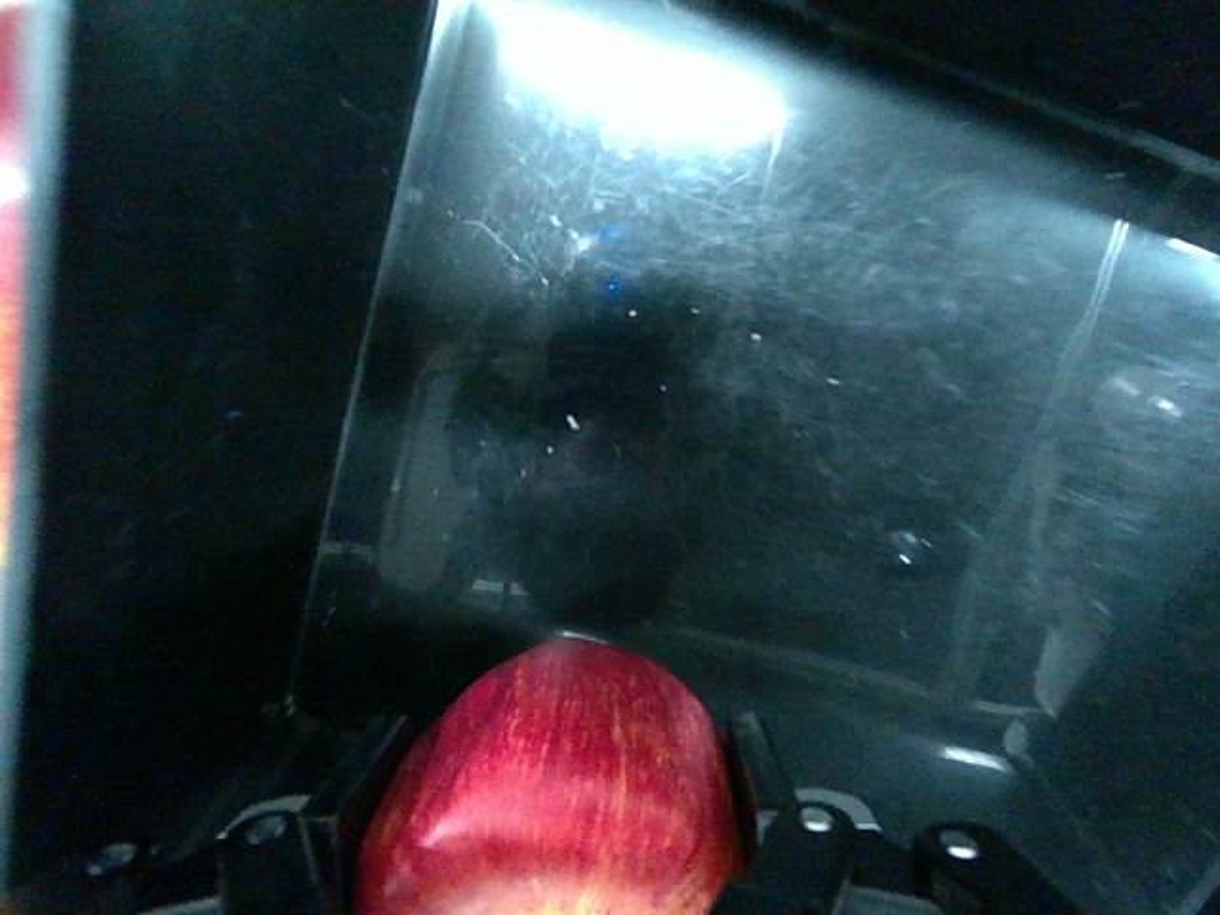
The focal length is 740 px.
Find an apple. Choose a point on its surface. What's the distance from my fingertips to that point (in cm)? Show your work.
Where the fingertips would meet: pixel (569, 745), depth ≈ 16.4 cm
Apple: pixel (565, 792), depth ≈ 11.3 cm
Forward = object depth - fingertip depth = 11.3 - 16.4 = -5.1 cm
Right of the fingertips ≈ 0.3 cm
Down from the fingertips ≈ -1.2 cm
Total distance = √(forward² + right² + down²) = √((-5.1)² + 0.3² + (-1.2)²) = 5.2 cm
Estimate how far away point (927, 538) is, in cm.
19.7
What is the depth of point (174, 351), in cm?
11.1
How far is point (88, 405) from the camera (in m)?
0.097
